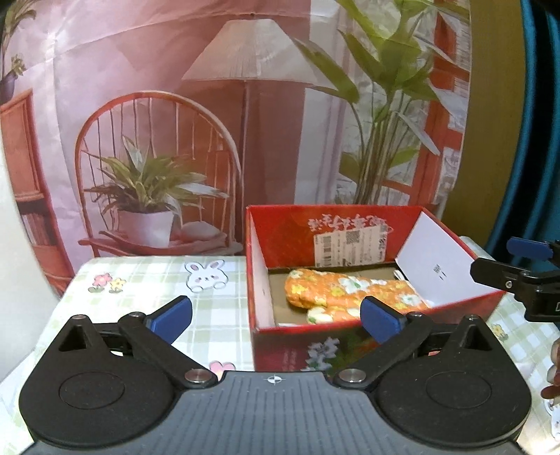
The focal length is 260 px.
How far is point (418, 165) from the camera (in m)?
0.519
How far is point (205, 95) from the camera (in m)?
0.411
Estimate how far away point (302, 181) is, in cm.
53.7
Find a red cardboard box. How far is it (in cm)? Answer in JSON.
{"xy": [417, 245], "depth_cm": 40.4}
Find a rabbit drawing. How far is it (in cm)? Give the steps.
Location: (207, 277)
Opposite edges: (188, 278), (225, 274)
Size in pixels = √((225 − 188)² + (278 − 274)²) = 37 px
Physical size ≈ 6.6 cm
Distance = focal length × physical size ÷ size in pixels = 260 × 6.6 ÷ 37 = 46.4 cm
